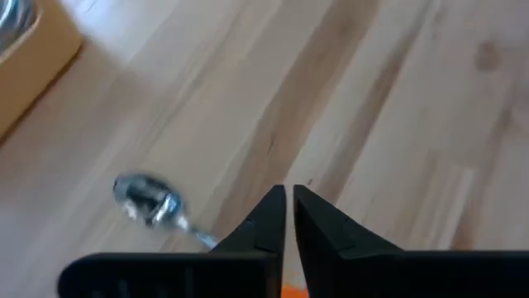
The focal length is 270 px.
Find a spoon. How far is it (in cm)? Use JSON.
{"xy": [150, 199], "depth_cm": 21.1}
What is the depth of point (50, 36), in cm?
21.7
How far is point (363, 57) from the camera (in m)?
0.247
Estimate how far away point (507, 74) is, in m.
0.241
